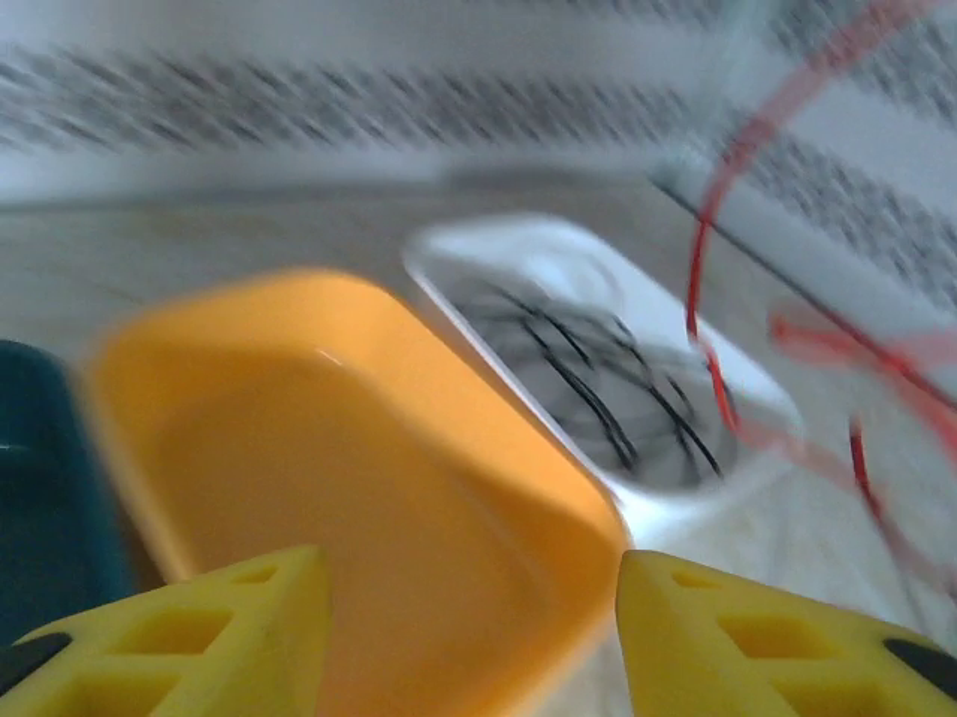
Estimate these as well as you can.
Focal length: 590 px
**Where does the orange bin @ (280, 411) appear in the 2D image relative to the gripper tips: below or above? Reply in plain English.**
In the 2D image, the orange bin @ (280, 411) is above the gripper tips.

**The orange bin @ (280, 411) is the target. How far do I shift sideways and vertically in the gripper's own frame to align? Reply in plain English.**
It's 110 mm left and 101 mm down in the gripper's frame.

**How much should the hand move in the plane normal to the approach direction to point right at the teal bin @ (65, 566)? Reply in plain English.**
To center the teal bin @ (65, 566) on the tool axis, the gripper moves 175 mm left and 116 mm down.

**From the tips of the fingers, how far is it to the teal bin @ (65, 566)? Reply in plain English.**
Something like 240 mm.

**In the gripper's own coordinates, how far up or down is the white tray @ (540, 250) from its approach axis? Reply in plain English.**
The gripper's vertical error to the white tray @ (540, 250), expressed in its own frame, is 49 mm down.

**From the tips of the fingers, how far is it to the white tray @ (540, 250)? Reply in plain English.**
Something like 386 mm.

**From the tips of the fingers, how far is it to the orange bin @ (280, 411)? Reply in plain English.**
Something like 267 mm.

